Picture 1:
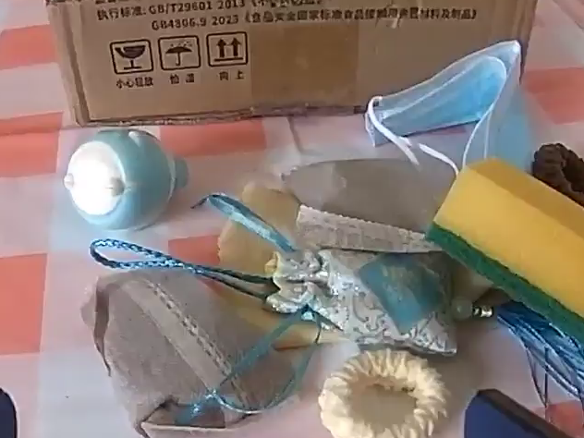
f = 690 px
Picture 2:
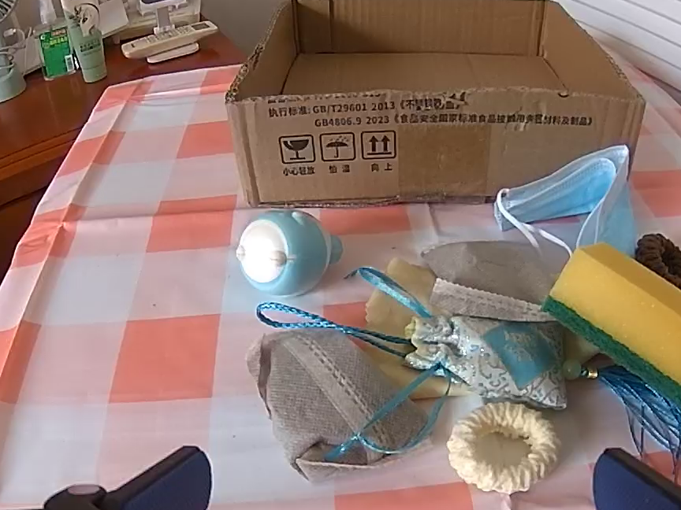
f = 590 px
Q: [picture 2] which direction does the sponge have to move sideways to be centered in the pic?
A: left
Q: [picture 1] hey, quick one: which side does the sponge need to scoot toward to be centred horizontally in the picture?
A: left
